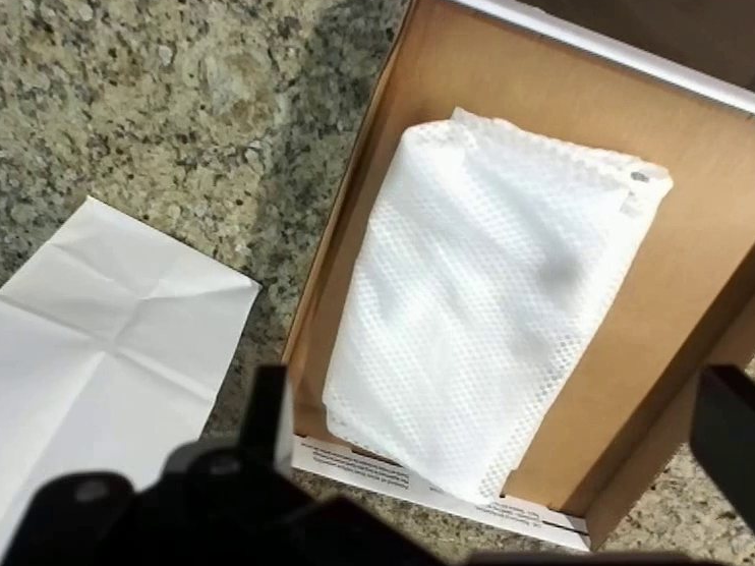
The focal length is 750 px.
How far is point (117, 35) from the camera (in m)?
0.496
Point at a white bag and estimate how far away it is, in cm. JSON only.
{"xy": [514, 211], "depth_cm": 47.6}
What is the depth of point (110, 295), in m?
0.499
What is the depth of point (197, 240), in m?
0.578
